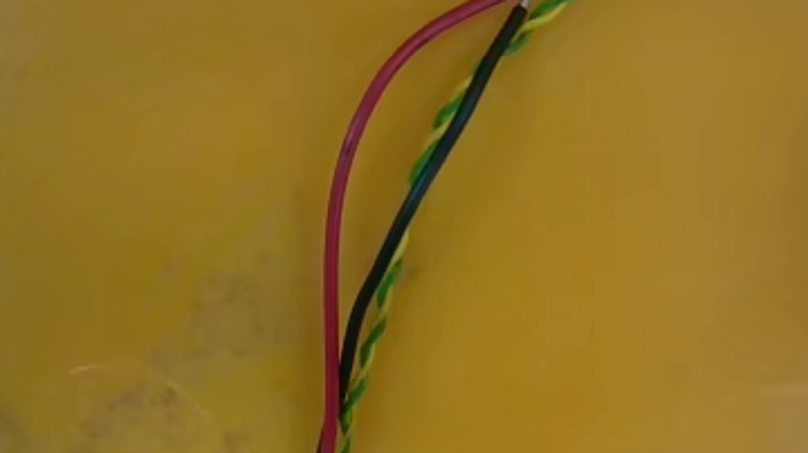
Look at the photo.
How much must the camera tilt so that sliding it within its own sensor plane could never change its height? ~14 deg
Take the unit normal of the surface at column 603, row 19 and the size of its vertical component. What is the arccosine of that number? ~0 deg
